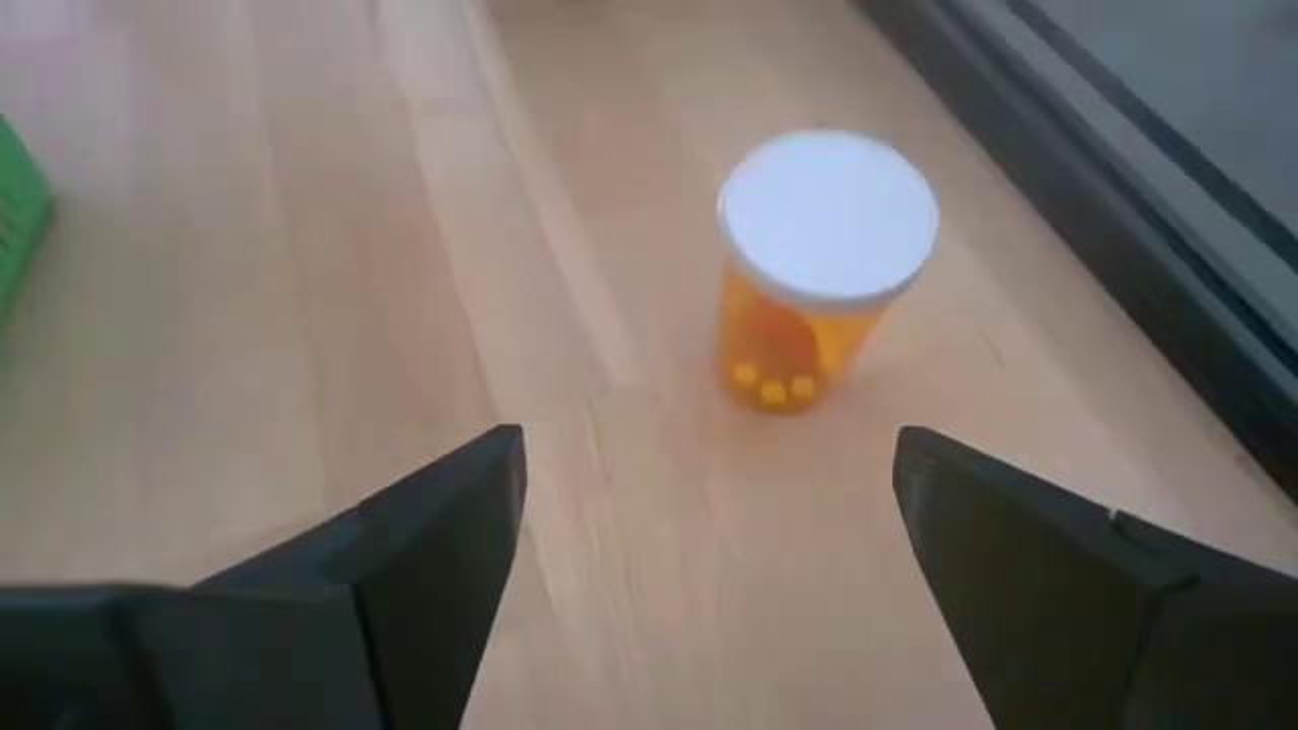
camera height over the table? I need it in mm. 175
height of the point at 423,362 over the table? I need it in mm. 0
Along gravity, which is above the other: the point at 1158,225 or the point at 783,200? point at 783,200
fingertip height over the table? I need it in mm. 70
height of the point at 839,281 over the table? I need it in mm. 66
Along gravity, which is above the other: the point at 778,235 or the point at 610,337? point at 778,235
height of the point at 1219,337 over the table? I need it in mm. 15
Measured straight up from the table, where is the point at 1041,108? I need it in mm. 17
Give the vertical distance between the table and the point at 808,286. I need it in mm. 66
